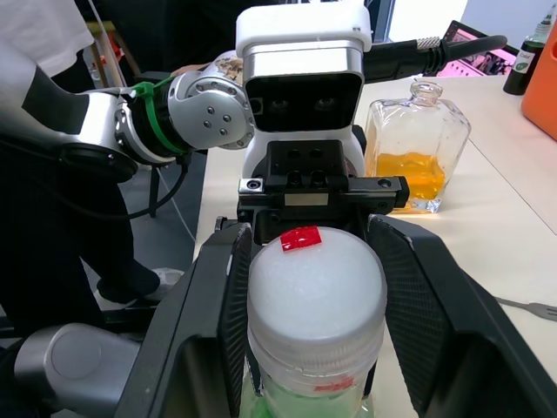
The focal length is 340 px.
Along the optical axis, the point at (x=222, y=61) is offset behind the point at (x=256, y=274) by 0.14m.
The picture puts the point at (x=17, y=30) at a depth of 0.49m.
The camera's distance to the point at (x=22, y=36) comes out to 0.50m.
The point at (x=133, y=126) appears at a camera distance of 0.26m.
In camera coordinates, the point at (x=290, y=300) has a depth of 0.08m.
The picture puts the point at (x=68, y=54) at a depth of 0.60m.
